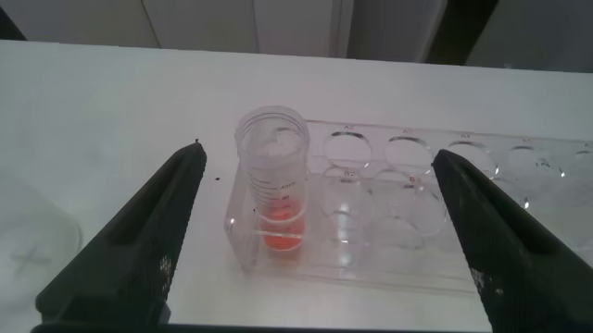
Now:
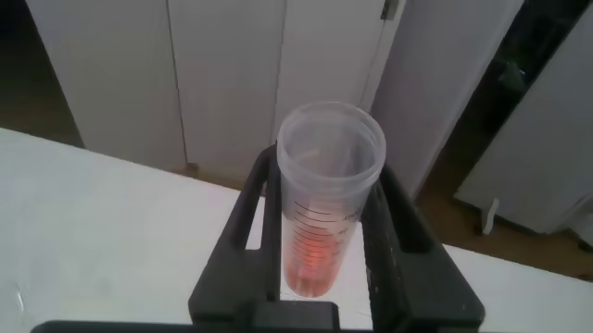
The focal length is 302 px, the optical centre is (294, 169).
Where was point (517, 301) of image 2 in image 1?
[544, 104]
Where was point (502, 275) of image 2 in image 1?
[526, 83]
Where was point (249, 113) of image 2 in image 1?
[224, 12]
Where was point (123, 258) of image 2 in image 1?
[100, 129]
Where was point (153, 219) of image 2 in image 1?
[124, 90]
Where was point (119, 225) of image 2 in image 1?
[88, 101]
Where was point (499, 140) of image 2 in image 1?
out of view
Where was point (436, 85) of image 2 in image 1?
out of view
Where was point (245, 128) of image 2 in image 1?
[223, 31]
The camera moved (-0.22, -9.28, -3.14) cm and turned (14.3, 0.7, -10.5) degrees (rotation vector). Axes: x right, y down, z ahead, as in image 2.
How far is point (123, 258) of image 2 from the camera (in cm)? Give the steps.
Match in image 1: (100, 129)
Lens distortion: small
Corrected for the turn = (100, 129) rotated by (-14.3, -0.7, 10.5) degrees = (102, 169)
Parallax in y = 169 - 258 = -89 px
Pixels from centre = 169 - 169 = 0 px
Depth = (focal length × move down - pixels from centre × move ahead) / parallax = (302 × (-9.28) - 0 × (-3.14)) / (-89) = (-2802.56 - 0) / (-89) = -2802.56 / (-89) = 31.5 cm
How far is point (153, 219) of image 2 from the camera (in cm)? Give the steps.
Match in image 1: (124, 90)
Lens distortion: small
Corrected for the turn = (124, 90) rotated by (-14.3, -0.7, 10.5) degrees = (137, 138)
Parallax in y = 138 - 219 = -81 px
Pixels from centre = 138 - 169 = -31 px
Depth = (focal length × move down - pixels from centre × move ahead) / parallax = (302 × (-9.28) - (-31) × (-3.14)) / (-81) = (-2802.56 - 97.34) / (-81) = -2899.9 / (-81) = 35.8 cm
